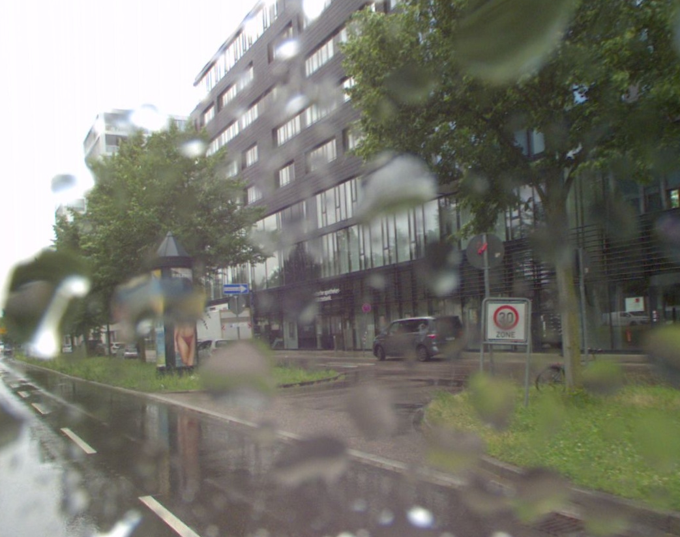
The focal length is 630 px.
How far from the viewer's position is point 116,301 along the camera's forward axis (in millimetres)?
37665

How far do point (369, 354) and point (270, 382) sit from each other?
17385 millimetres

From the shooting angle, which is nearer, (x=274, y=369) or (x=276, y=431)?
(x=276, y=431)

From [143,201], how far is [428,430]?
789 inches

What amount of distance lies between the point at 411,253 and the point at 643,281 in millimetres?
13159

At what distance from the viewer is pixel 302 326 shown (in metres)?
47.9

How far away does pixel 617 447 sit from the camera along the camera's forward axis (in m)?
6.56

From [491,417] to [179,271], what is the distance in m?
15.2

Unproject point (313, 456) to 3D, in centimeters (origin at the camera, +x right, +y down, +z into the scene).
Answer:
(-36, 238, 790)

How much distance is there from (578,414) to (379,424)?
3.01m

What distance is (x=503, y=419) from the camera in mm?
8679

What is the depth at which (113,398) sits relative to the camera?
23.1 meters

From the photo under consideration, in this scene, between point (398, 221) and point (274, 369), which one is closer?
point (274, 369)

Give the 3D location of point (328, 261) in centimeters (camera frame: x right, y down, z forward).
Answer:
(-93, -43, 4410)

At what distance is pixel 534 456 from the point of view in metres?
6.57

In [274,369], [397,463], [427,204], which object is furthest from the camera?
[427,204]

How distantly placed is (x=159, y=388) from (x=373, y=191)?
33.2 ft

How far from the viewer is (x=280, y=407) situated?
1310 centimetres

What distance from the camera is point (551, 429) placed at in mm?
7884

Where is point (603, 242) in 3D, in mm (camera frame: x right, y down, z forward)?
(9960, -894, 25232)

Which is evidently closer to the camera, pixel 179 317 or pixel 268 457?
pixel 268 457

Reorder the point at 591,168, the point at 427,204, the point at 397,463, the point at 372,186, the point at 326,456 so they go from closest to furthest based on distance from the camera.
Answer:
the point at 397,463 → the point at 326,456 → the point at 591,168 → the point at 372,186 → the point at 427,204

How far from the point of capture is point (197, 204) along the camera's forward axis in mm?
26501
